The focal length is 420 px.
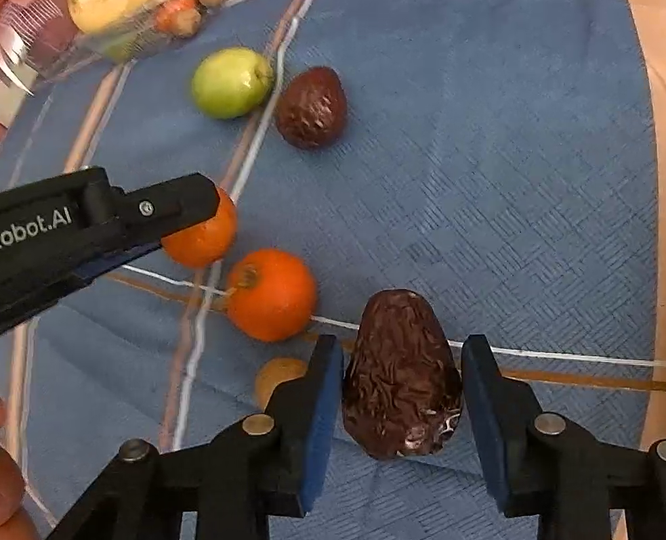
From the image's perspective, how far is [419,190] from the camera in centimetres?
15.7

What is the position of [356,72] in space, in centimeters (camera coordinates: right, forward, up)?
(0.9, 18.7, 9.7)

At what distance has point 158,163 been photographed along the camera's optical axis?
243mm

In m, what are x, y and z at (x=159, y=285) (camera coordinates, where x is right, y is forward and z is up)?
(-0.094, 0.210, -0.010)

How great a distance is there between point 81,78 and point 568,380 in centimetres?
52.2

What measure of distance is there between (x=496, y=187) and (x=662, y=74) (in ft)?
0.301

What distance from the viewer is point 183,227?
13.5 centimetres

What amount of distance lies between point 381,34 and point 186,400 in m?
0.205

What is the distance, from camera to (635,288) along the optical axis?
0.112 m

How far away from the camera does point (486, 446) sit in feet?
0.261

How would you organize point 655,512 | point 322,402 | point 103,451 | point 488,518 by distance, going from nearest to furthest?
point 655,512 < point 322,402 < point 488,518 < point 103,451

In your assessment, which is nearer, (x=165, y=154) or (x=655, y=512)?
(x=655, y=512)

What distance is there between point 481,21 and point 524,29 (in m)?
0.022

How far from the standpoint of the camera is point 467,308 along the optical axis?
13.8cm

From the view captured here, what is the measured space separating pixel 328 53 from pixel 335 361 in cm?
16.4

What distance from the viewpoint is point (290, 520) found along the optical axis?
0.146 metres

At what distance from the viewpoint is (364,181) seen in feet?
0.557

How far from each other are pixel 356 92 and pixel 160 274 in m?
0.138

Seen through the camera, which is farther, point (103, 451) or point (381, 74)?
point (103, 451)

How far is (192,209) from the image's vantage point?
0.138 meters

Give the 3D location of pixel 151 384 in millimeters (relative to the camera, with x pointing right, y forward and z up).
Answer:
(-95, 196, -59)

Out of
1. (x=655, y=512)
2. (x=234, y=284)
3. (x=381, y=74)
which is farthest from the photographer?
(x=381, y=74)

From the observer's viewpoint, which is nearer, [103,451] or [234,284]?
[234,284]
